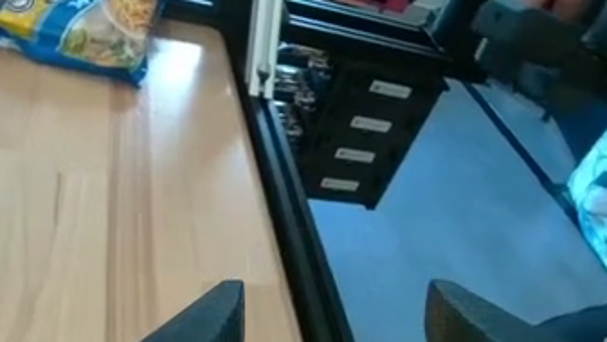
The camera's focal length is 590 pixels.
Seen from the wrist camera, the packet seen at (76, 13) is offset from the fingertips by 15 centimetres left.
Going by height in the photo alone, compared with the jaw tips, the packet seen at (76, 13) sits higher.
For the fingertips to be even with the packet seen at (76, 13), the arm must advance 32 centimetres.
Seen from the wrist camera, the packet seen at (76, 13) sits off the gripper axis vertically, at 4 centimetres up.
